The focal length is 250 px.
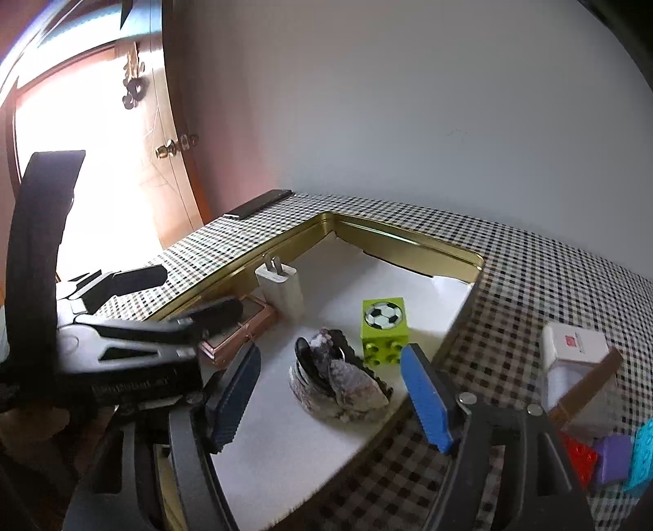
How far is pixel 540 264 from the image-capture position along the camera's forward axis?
0.796 feet

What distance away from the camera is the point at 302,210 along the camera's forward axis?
465 mm

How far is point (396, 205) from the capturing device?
0.43 m

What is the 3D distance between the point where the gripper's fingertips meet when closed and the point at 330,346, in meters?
0.03

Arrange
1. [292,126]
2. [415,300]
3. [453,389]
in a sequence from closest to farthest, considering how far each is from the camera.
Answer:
[453,389], [415,300], [292,126]

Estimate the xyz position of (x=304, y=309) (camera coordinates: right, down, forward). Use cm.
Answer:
(-2.2, 2.6, 22.4)

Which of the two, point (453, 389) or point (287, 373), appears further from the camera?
point (287, 373)

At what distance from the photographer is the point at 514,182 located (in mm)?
299

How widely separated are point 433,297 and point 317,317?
108 mm

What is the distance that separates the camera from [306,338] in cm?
20.3

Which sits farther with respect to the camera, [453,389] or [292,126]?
[292,126]

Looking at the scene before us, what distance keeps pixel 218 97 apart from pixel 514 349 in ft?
2.94

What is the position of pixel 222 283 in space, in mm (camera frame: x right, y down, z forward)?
(-102, 3, 227)

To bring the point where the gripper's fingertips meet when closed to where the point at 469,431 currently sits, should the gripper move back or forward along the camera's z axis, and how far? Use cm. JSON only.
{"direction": "back", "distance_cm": 7.5}

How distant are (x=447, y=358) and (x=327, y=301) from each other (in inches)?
4.68

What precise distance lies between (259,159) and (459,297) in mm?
631

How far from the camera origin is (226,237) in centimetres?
41.4

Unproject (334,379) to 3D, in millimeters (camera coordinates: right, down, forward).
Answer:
(3, 56, 134)

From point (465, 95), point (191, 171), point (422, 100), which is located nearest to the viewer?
point (465, 95)

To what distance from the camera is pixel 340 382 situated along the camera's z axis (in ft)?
0.43

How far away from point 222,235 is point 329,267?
255 millimetres

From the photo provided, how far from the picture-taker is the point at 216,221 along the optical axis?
50.0cm

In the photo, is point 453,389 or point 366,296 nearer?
point 453,389

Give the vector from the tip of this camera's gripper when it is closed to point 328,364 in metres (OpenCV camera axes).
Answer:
(-0.001, 0.013, 0.014)

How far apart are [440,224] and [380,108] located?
0.782 ft

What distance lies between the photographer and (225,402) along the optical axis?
0.231 ft

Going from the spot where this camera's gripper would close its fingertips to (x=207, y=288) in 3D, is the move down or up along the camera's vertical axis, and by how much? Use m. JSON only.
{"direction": "up", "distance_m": 0.029}
